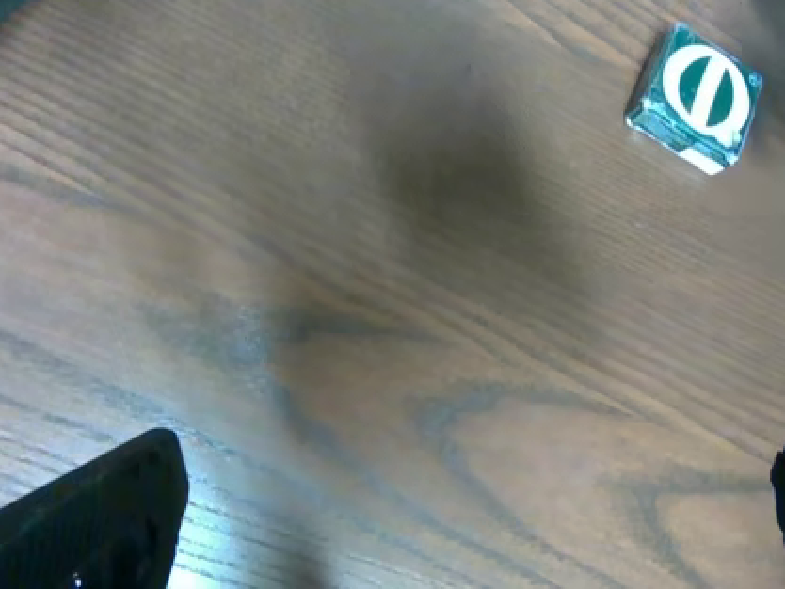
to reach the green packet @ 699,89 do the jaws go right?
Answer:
yes
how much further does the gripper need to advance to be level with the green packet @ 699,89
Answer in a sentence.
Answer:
The remaining forward travel before the fingers are even with the green packet @ 699,89 is 0.269 m.
